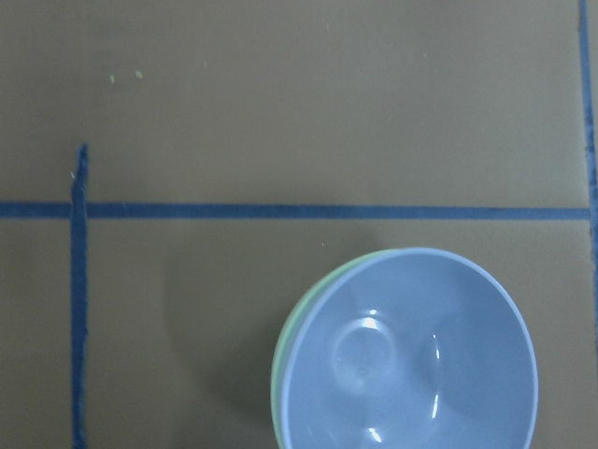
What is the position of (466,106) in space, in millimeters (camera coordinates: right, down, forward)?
(129, -93, 335)

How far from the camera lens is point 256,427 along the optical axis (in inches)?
11.04

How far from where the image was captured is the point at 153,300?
26.9 centimetres

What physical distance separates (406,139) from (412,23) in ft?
0.291

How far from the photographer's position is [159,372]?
10.51 inches

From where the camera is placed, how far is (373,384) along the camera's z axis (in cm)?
29.2

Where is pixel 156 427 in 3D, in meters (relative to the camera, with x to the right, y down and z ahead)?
(-0.087, 0.122, 0.265)

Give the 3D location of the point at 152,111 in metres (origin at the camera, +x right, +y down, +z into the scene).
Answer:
(-0.093, -0.073, 0.275)

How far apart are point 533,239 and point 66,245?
1.101ft

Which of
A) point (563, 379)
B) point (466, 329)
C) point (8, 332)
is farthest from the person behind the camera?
point (563, 379)

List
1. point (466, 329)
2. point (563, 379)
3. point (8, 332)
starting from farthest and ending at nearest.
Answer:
point (563, 379) → point (466, 329) → point (8, 332)

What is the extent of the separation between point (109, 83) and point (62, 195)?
0.075 meters

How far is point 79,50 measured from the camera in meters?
0.265

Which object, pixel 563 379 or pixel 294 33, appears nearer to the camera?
pixel 294 33

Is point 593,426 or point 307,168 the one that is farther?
point 593,426

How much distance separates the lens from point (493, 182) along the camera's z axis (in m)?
0.338

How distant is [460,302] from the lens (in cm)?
28.0

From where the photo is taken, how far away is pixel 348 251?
0.303 metres

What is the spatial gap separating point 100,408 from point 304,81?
0.804 ft

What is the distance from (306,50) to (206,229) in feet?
0.468

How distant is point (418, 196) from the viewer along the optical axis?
320 millimetres

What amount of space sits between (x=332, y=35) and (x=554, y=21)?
202mm

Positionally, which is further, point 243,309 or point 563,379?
point 563,379
